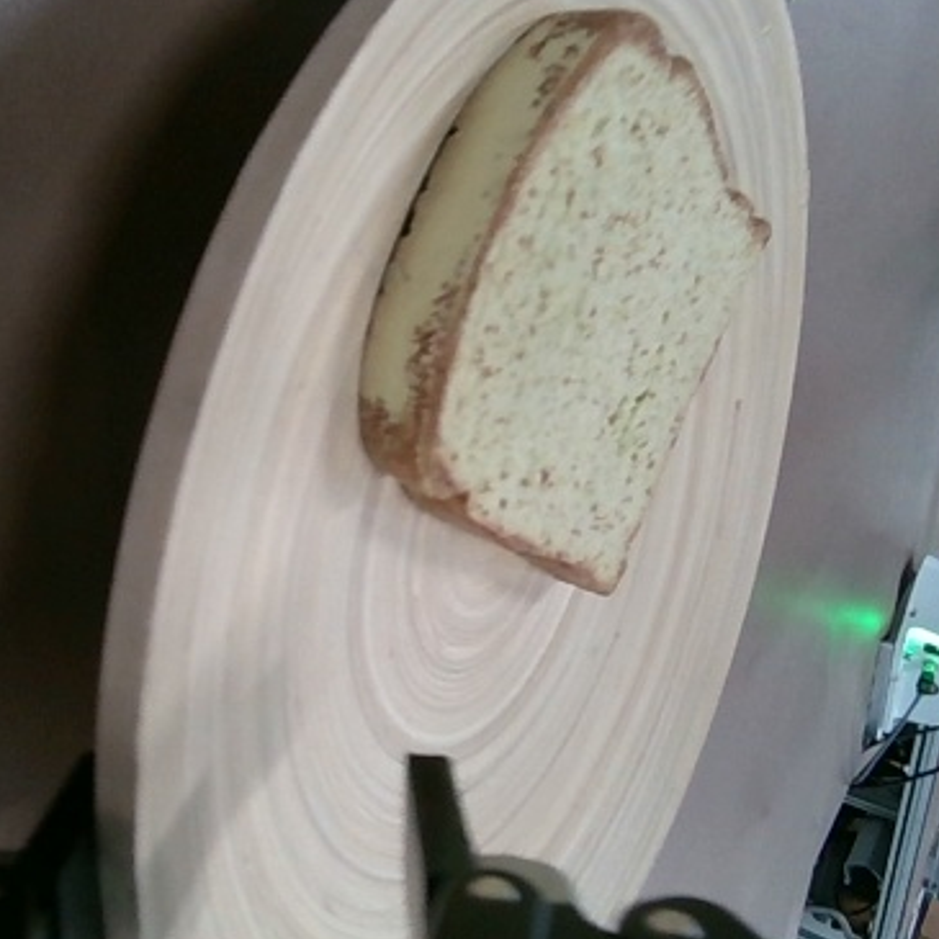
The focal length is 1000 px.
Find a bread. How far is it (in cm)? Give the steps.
Location: (580, 245)
Edge pixels: (460, 520), (664, 48)
Span in the image = sqrt((664 - 460)**2 + (520 - 48)**2) = 514 px
Actual span ~ 10.2 cm
Depth = focal length * actual span / span in the image = 1000 * 10.2 / 514 = 19.8 cm
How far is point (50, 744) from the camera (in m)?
0.176
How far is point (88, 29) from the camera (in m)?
0.153
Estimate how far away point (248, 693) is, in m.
0.172
